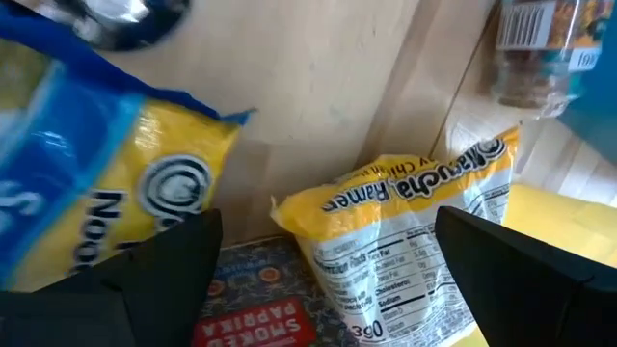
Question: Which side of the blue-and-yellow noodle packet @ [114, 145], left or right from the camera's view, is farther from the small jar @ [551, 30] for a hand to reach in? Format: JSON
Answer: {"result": "left"}

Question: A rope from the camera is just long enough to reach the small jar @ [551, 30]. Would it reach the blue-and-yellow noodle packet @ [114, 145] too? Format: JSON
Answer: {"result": "yes"}

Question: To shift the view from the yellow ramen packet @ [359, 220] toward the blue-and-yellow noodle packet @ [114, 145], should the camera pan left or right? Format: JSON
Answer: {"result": "left"}

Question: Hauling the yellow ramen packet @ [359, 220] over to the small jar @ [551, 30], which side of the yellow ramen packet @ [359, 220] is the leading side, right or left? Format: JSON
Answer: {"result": "right"}

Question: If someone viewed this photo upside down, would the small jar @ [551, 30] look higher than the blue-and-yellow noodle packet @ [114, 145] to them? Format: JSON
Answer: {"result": "no"}

